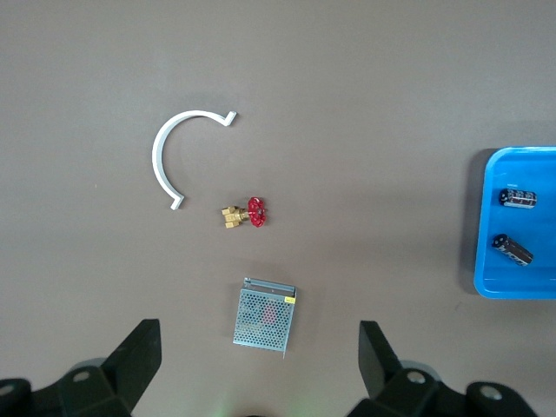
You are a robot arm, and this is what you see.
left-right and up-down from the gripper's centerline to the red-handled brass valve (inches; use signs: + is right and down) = (-2.8, -0.8)
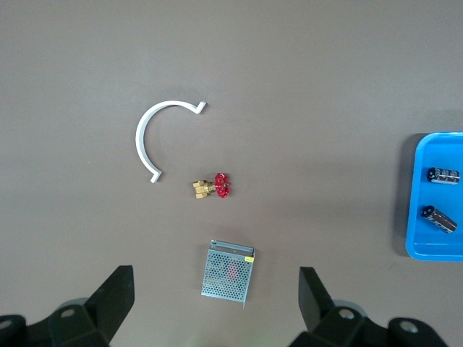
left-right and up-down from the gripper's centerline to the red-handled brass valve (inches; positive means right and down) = (-2.1, -0.1)
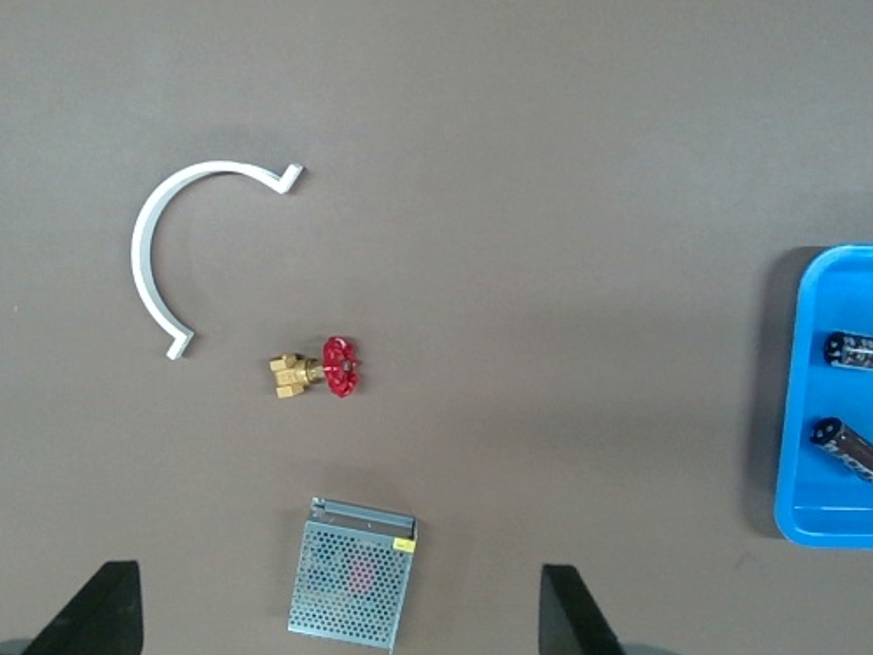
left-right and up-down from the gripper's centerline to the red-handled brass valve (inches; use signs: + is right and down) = (-2.5, -0.1)
